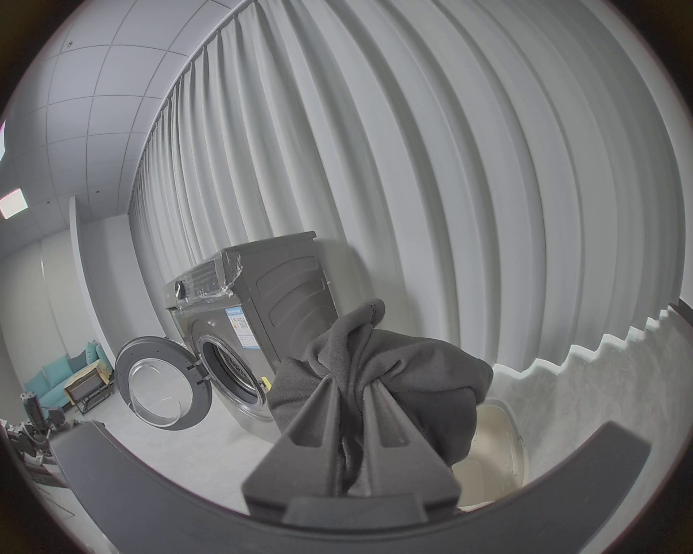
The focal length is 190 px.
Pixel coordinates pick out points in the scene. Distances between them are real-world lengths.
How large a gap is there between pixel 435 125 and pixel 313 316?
0.781 metres

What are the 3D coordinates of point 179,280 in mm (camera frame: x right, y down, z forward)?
(-537, 10, 472)

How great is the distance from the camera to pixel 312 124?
0.693 m

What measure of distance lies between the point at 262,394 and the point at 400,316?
2.055 feet

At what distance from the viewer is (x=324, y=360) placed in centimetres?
9.3

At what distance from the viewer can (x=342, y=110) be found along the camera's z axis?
606 mm

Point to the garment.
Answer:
[405, 381]

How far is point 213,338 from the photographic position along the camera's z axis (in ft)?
1.639

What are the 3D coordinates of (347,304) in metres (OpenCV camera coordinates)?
(-0.004, 0.130, 0.878)

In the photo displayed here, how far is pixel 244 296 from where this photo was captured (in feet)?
1.272

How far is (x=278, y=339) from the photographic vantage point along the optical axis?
1.476ft

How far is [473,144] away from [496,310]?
62.7 centimetres

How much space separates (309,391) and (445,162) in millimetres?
737

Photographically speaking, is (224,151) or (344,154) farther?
(224,151)

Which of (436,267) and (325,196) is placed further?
(325,196)

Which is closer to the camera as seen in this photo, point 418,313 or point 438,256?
point 438,256

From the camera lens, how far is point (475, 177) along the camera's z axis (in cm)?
51.0

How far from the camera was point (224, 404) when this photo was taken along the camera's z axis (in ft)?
2.328
